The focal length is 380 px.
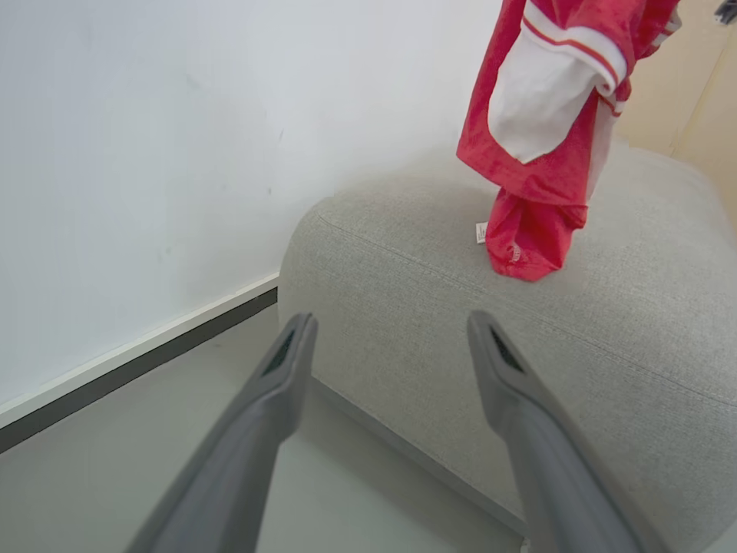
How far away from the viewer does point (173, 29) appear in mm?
467

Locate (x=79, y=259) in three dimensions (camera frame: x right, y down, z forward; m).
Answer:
(-0.369, -0.021, 0.483)

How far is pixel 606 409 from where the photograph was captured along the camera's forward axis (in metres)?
0.30

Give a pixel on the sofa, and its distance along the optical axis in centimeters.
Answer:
(605, 362), 30.7 centimeters

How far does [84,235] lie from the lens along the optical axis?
1.568 ft

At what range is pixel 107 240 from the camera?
19.83 inches

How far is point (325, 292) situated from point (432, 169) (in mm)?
258

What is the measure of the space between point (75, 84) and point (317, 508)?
1.880ft

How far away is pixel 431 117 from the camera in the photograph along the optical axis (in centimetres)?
103.4

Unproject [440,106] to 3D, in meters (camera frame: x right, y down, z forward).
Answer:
(0.201, -0.474, 1.050)

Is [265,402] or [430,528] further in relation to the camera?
[430,528]

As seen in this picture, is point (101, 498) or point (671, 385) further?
point (101, 498)

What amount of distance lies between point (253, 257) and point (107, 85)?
13.93 inches

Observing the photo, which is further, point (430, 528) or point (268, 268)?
point (268, 268)

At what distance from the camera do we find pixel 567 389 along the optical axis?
0.32 meters

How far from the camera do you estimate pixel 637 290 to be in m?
0.34

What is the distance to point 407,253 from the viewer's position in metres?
0.40

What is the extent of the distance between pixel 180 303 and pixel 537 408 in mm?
663
